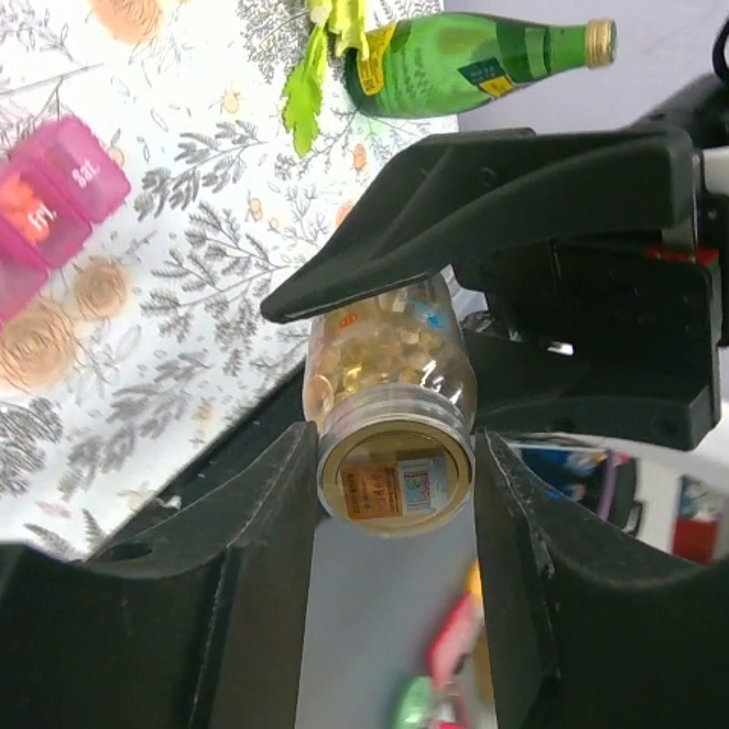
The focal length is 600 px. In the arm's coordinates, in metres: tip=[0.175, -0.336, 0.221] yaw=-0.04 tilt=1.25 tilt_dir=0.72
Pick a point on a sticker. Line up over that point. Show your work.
Sticker: at (378, 38)
Going straight down, the gripper lands at: (321, 431)
Error right in the picture ≈ 0.272 m
Error up in the picture ≈ 0.206 m
Picture right, in the arm's axes = (cos(yaw), sin(yaw)) = (cos(-0.04), sin(-0.04)) = (0.999, -0.040)
Picture up, in the arm's axes = (-sin(yaw), cos(yaw)) = (0.040, 0.999)
Move = error right × picture right + error up × picture up = 0.272 × (0.999, -0.040) + 0.206 × (0.040, 0.999) = (0.280, 0.195) m
Goal = tip + move = (0.175, -0.336) + (0.280, 0.195) = (0.455, -0.141) m
Distance to move = √(0.280² + 0.195²) = 0.341 m
Lined up before moving (within 0.02 m)? 0.341 ≥ 0.02, so no
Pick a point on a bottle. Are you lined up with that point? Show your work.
Bottle: at (439, 64)
Going straight down, the gripper lands at: (321, 431)
Error right in the picture ≈ 0.276 m
Error up in the picture ≈ 0.183 m
Picture right, in the arm's axes = (cos(yaw), sin(yaw)) = (cos(-0.04), sin(-0.04)) = (0.999, -0.040)
Picture up, in the arm's axes = (-sin(yaw), cos(yaw)) = (0.040, 0.999)
Move = error right × picture right + error up × picture up = 0.276 × (0.999, -0.040) + 0.183 × (0.040, 0.999) = (0.283, 0.172) m
Goal = tip + move = (0.175, -0.336) + (0.283, 0.172) = (0.458, -0.164) m
Distance to move = √(0.283² + 0.172²) = 0.331 m
Lined up (within 0.02 m)? 0.331 ≥ 0.02, so no
